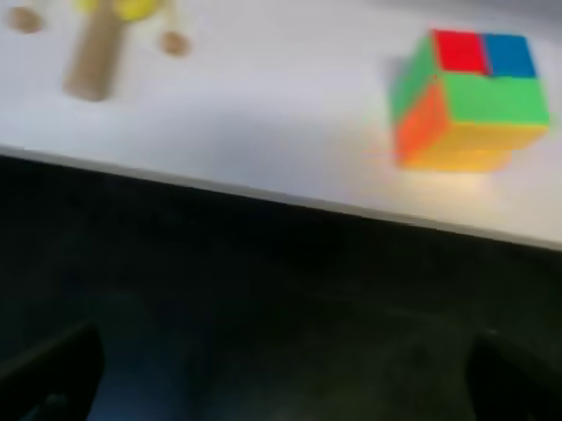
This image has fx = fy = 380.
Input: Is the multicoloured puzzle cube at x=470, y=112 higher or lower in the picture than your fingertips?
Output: Higher
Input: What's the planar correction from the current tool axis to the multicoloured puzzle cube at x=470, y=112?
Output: Right 2.9 inches, up 1.5 inches
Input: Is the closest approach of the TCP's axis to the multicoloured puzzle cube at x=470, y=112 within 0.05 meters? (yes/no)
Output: No
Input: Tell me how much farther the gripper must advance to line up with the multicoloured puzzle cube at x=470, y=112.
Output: Around 3.3 inches
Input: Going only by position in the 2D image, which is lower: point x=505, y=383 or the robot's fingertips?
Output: Point x=505, y=383
